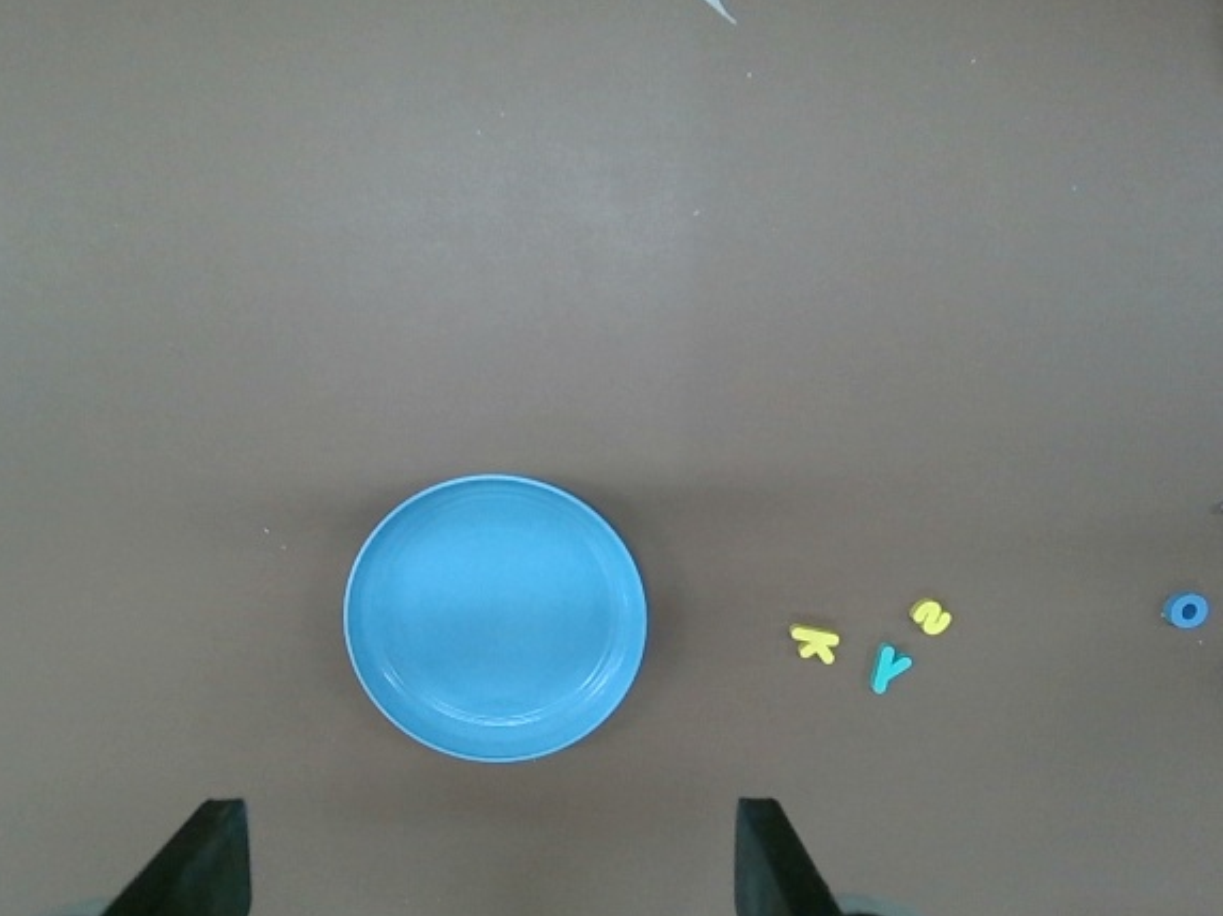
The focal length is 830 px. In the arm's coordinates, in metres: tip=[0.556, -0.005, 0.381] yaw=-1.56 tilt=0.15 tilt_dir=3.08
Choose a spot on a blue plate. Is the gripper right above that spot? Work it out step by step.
Blue plate: pixel (496, 618)
Where the gripper would land: (536, 459)
Error right in the image ≈ -0.030 m
Error up in the image ≈ -0.107 m
Image right, in the arm's axes = (cos(yaw), sin(yaw)) = (cos(-1.56), sin(-1.56)) = (0.011, -1.000)
Image up, in the arm's axes = (-sin(yaw), cos(yaw)) = (1.000, 0.011)
Move = error right × image right + error up × image up = -0.030 × (0.011, -1.000) + (-0.107) × (1.000, 0.011) = (-0.107, 0.029) m
New position = tip + move = (0.556, -0.005) + (-0.107, 0.029) = (0.449, 0.024) m
Distance to move = √((-0.107)² + 0.029²) = 0.111 m
Lined up (within 0.02 m)? 0.111 ≥ 0.02, so no
